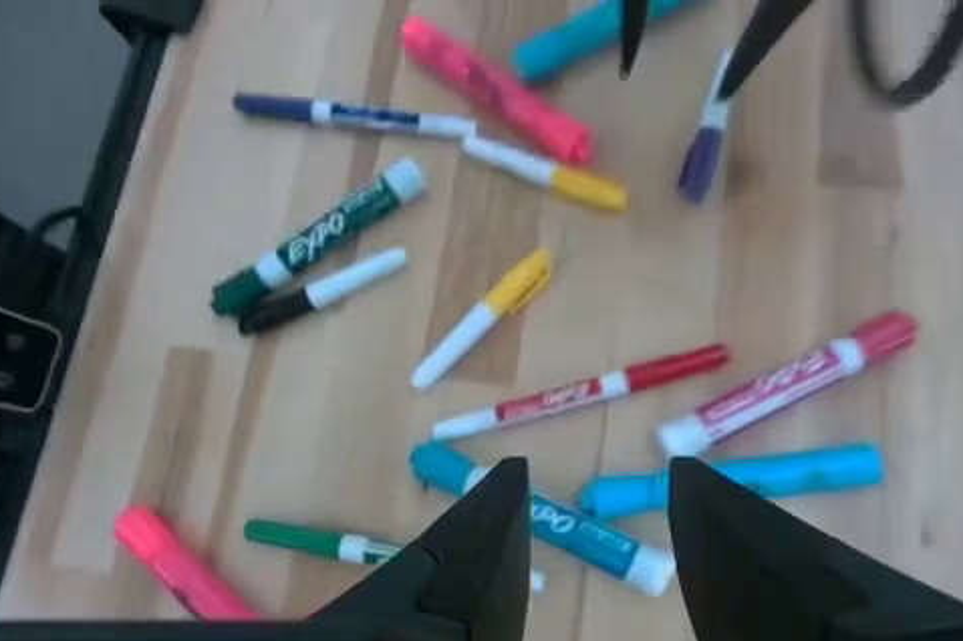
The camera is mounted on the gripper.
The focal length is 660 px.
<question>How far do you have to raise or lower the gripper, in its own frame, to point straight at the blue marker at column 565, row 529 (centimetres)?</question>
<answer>down 10 centimeters</answer>
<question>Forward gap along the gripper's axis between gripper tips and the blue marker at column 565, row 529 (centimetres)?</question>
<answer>13 centimeters</answer>
